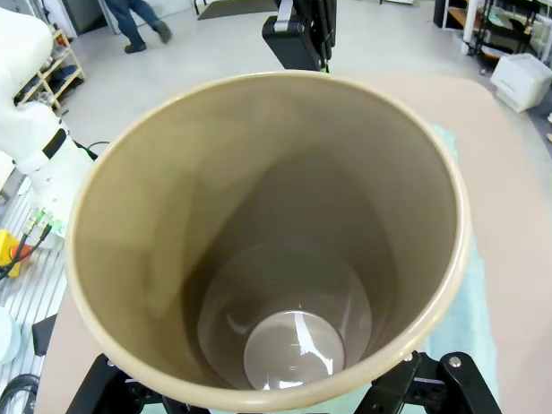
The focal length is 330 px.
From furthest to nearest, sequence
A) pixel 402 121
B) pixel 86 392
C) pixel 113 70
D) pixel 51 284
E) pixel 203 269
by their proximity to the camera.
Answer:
pixel 113 70 > pixel 51 284 > pixel 203 269 > pixel 402 121 > pixel 86 392

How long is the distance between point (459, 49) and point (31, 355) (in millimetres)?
3031

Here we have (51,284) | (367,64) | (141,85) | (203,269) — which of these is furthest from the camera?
(141,85)

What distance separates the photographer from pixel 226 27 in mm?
2790

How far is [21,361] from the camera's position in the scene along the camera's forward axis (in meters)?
0.415

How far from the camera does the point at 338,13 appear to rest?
2686 mm

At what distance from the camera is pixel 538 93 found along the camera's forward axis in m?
1.525

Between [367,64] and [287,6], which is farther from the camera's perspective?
[367,64]

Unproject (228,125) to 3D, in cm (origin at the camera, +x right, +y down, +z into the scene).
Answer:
(-1.8, -3.1, 11.9)

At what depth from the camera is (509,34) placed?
5.235ft

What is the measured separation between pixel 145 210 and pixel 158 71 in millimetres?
2762

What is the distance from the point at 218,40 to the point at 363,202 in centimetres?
293.8

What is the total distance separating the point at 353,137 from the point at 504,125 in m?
0.430

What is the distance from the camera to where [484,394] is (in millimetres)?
68

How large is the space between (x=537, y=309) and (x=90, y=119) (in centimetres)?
272.3

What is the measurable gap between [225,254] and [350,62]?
7.551 ft

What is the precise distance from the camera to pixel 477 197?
1.065 ft

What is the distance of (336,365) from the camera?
0.488 ft

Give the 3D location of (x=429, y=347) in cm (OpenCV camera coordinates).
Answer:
(12.7, 11.6, 23.2)

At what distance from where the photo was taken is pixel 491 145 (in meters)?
0.369

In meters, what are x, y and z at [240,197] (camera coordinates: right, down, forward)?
(-0.015, -0.004, 0.136)

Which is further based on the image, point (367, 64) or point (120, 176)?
point (367, 64)

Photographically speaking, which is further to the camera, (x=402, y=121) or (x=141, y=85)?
(x=141, y=85)
